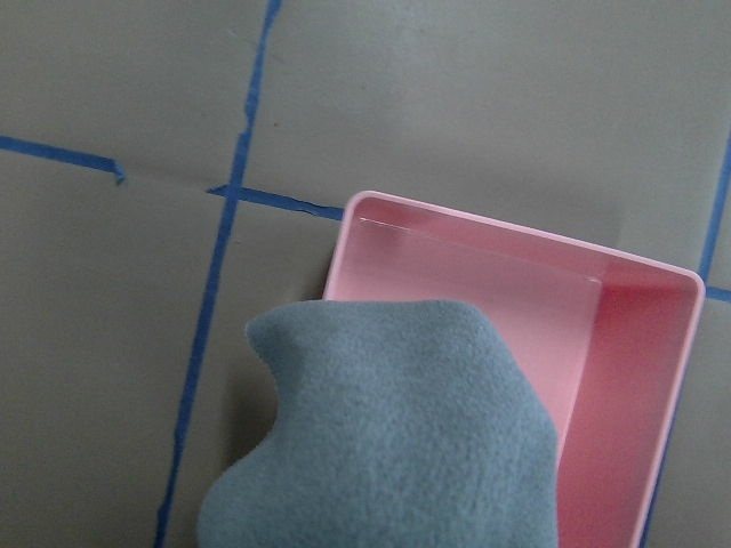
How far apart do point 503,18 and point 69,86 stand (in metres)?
0.340

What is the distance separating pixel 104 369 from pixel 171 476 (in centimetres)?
10.0

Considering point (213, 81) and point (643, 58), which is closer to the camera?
point (213, 81)

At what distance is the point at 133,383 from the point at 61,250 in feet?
0.374

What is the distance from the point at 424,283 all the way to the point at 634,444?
191mm

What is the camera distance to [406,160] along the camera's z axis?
423mm

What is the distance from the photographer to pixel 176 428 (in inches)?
16.27

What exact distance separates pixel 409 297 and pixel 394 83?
0.171m

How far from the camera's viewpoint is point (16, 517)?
15.86 inches

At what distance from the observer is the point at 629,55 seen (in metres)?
0.442

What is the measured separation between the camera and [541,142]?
43.6cm

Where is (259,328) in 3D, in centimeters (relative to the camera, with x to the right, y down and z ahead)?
(-4.9, 2.6, 24.3)

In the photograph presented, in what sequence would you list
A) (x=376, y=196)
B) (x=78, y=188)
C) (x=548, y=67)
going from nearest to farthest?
(x=376, y=196) → (x=78, y=188) → (x=548, y=67)

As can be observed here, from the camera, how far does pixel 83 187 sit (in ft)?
1.301

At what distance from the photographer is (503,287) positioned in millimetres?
438

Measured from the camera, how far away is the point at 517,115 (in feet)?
1.419

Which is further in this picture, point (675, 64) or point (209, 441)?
point (675, 64)

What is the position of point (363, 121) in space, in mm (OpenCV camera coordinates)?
(-3, -119, 418)

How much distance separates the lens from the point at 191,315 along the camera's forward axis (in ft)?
1.345

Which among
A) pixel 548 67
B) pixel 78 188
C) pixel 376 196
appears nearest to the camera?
pixel 376 196

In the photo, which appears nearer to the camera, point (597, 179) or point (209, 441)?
point (209, 441)

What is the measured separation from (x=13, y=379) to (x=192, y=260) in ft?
0.527

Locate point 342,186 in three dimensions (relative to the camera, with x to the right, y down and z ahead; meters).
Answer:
(-0.020, -0.068, 0.418)
